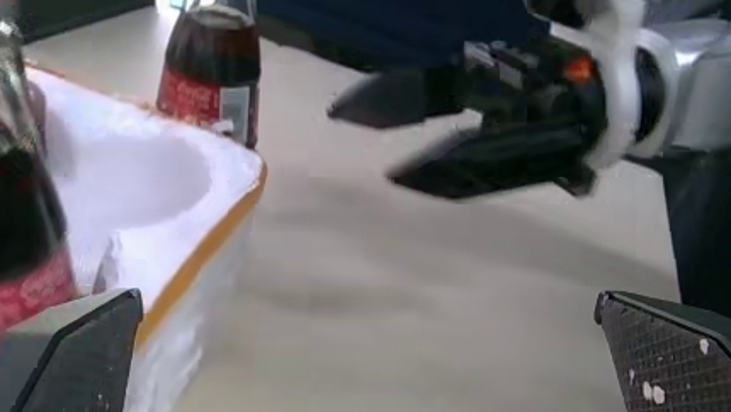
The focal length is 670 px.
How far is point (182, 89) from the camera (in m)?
0.32
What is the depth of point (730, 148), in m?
0.33
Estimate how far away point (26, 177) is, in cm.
17.6
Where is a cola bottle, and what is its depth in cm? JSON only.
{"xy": [209, 87], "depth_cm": 32.0}
